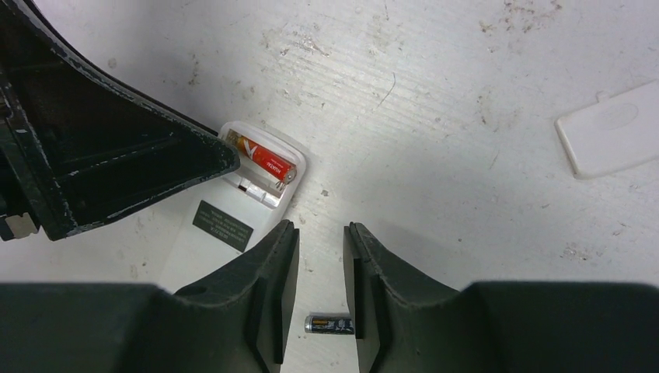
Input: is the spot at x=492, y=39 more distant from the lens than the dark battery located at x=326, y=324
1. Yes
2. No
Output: 2.
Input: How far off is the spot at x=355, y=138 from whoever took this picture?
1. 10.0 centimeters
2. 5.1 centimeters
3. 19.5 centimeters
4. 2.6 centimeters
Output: 3.
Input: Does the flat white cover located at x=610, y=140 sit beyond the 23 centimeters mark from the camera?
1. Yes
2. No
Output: 2.
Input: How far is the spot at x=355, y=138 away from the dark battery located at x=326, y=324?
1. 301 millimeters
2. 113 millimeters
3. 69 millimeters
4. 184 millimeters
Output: 2.
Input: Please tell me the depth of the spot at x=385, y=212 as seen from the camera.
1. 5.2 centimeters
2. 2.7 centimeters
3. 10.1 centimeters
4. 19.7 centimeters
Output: 4.
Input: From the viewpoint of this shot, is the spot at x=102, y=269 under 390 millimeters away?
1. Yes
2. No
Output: 1.
